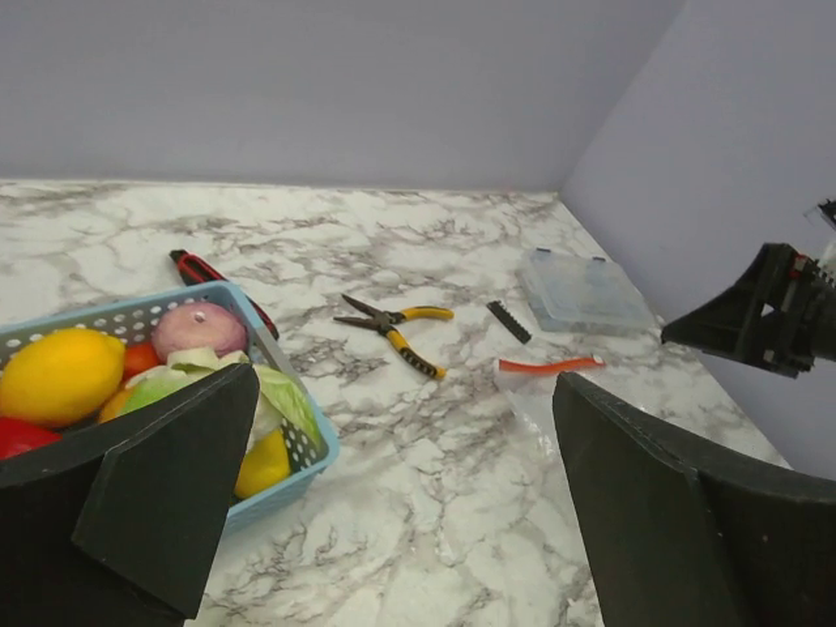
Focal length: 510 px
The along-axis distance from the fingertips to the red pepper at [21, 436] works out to 8.1 cm.
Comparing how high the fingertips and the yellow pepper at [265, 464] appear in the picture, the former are higher.
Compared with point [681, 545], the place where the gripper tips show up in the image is higher.
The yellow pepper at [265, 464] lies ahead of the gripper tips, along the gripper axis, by 9.2 cm.
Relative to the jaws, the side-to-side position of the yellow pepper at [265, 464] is 11.8 cm to the left.
